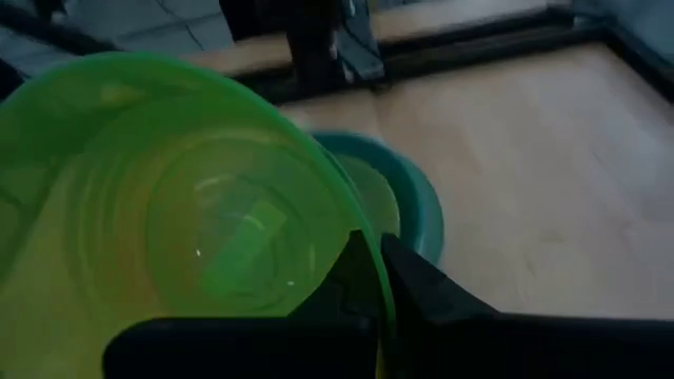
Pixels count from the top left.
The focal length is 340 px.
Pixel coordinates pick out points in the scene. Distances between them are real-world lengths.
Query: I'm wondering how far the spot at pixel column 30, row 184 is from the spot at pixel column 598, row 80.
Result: 52.9 centimetres
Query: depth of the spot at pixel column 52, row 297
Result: 13.5 centimetres
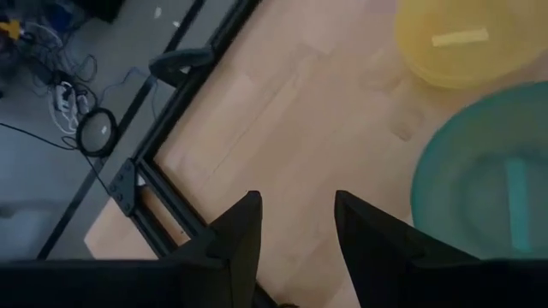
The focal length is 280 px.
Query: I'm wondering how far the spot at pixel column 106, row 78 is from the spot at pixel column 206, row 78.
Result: 158.4 centimetres
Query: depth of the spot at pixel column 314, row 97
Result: 32.3 centimetres
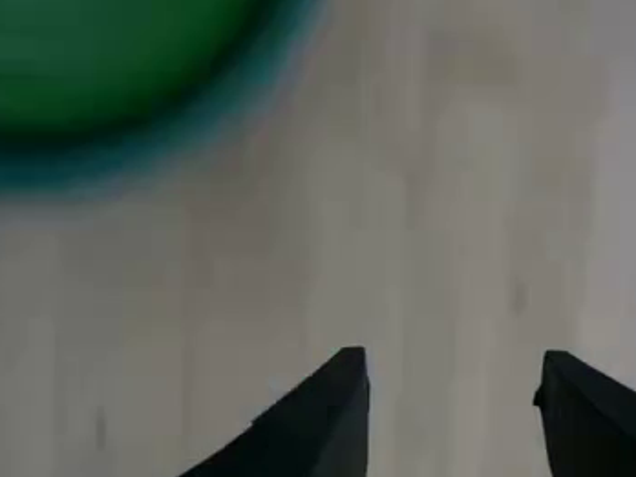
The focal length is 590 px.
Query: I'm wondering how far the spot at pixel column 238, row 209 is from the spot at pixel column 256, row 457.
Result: 17.4 centimetres
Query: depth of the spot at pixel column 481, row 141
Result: 25.2 centimetres
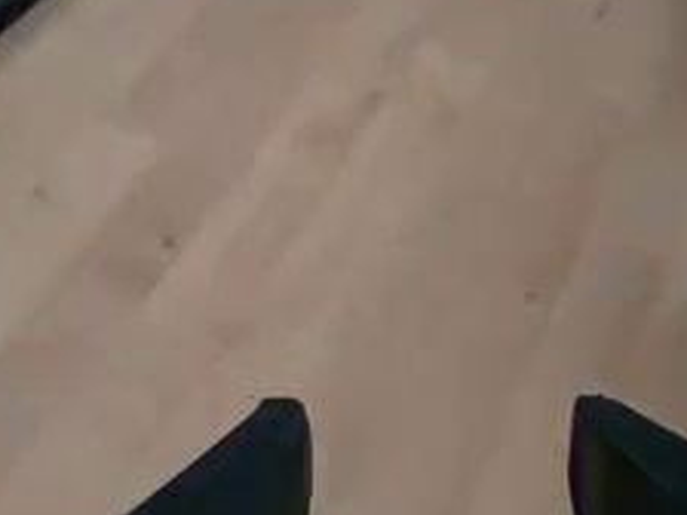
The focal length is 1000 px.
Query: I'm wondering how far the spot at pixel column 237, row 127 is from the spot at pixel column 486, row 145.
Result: 13.7 centimetres
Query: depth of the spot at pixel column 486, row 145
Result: 54.9 centimetres
